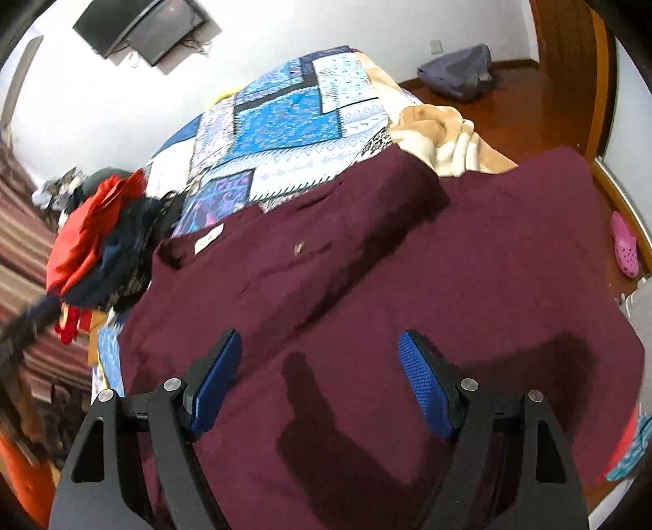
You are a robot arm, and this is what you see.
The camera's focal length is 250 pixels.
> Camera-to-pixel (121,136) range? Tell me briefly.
Pixel (121,136) sits about 110.2 cm away.
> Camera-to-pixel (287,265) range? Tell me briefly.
Pixel (287,265) sits about 20.1 cm away.
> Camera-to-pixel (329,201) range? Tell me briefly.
Pixel (329,201) sits about 22.1 cm away.
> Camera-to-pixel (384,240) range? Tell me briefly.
Pixel (384,240) sits about 15.6 cm away.
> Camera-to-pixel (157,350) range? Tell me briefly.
Pixel (157,350) sits about 25.7 cm away.
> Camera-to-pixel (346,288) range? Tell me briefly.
Pixel (346,288) sits about 15.9 cm away.
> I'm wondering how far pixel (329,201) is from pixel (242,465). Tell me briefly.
Around 22.1 cm, point to point.
